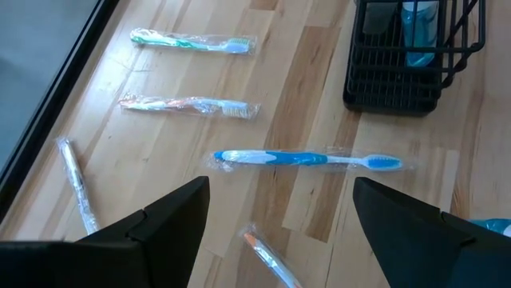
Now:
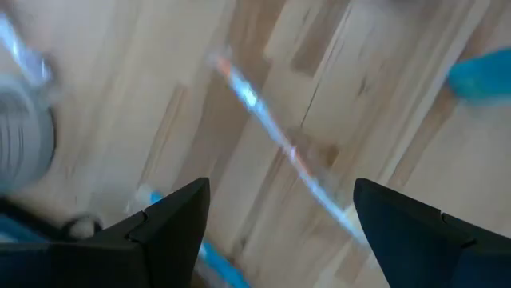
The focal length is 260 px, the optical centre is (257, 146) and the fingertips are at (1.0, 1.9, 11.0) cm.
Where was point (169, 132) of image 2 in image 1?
out of view
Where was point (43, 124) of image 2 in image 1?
out of view
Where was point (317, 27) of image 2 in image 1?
[321, 201]
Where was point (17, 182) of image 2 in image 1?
out of view
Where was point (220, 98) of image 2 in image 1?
[252, 268]
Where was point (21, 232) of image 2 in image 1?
out of view
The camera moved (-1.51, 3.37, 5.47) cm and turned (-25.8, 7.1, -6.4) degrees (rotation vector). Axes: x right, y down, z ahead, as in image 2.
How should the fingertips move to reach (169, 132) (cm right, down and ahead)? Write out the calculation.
Match in image 1: out of view, so can't triangulate
Depth: about 21.6 cm
Right of the camera = (x - centre x) * depth / focal length = (169 - 257) * 21.6 / 260 = -7.3 cm
Down from the camera = (y - centre y) * depth / focal length = (132 - 146) * 21.6 / 260 = -1.2 cm
Offset = (right, down, depth) - fingertips = (-7.3, -1.2, 21.6) - (1.0, 1.9, 11.0) = (-8.3, -3.1, 10.6) cm
Between the fingers? no
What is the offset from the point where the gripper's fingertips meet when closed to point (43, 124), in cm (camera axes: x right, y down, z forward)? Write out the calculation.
Match in image 1: out of view, so can't triangulate
Depth: about 22.0 cm
Right of the camera: about -18.4 cm
Down from the camera: about -1.9 cm
Offset = (right, down, depth) - fingertips = (-18.4, -1.9, 22.0) - (1.0, 1.9, 11.0) = (-19.4, -3.8, 11.0) cm
Between the fingers? no
